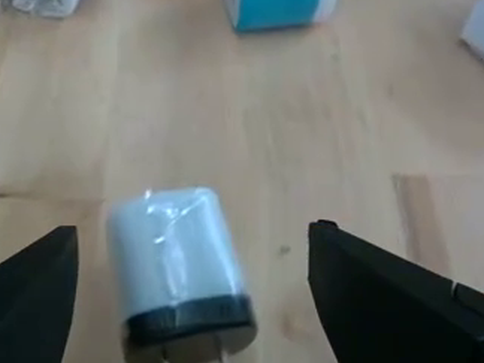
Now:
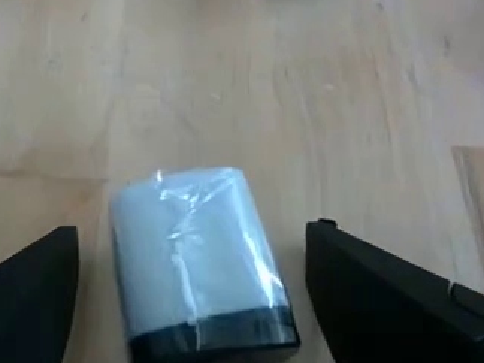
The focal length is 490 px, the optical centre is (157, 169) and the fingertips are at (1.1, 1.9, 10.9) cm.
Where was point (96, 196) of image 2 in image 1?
[95, 213]
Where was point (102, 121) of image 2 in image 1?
[99, 151]
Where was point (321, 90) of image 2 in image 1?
[285, 126]
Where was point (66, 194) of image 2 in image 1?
[69, 212]
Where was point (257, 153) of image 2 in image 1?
[229, 178]
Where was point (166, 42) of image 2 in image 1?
[154, 85]
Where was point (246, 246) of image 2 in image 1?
[216, 249]
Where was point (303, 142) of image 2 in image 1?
[268, 170]
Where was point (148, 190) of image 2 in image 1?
[138, 205]
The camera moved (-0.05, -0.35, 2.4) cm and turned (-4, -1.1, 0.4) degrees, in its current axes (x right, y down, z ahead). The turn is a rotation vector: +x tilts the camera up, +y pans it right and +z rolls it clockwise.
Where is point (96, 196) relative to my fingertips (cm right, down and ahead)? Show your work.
Match in image 1: (95, 213)
Lens distortion: small
Without the rotation = (95, 213) rotated by (4, 1.1, -0.4) degrees = (105, 179)
Shift in y = 179 - 196 = -17 px
Pixels from centre = 179 - 169 = 10 px
Depth = (focal length · move down - pixels from centre · move ahead) / shift = (490 · (-0.35) - 10 · 2.4) / (-17) = (-171.5 - 24) / (-17) = -195.5 / (-17) = 11.5 cm
Right of the camera = (x - centre x) · depth / focal length = (96 - 157) · 11.5 / 490 = -1.4 cm
Down from the camera = (y - centre y) · depth / focal length = (196 - 169) · 11.5 / 490 = 0.6 cm
From the fingertips = (right, down, depth) - fingertips = (-1.4, 0.6, 11.5) - (1.1, 1.9, 10.9) = (-2.5, -1.3, 0.6) cm
Would closing now pinch that exact spot? maybe
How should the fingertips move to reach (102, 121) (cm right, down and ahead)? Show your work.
Match in image 1: (99, 151)
Lens distortion: small
Without the rotation = (99, 151) rotated by (4, 1.1, -0.4) degrees = (108, 117)
Shift in x = 108 - 102 = 6 px, too small to triangulate
Depth ≈ 13.4 cm
Right of the camera = (x - centre x) · depth / focal length = (102 - 157) · 13.4 / 490 = -1.5 cm
Down from the camera = (y - centre y) · depth / focal length = (121 - 169) · 13.4 / 490 = -1.3 cm
From the fingertips = (right, down, depth) - fingertips = (-1.5, -1.3, 13.4) - (1.1, 1.9, 10.9) = (-2.6, -3.2, 2.5) cm
Would closing now pinch that exact spot? no
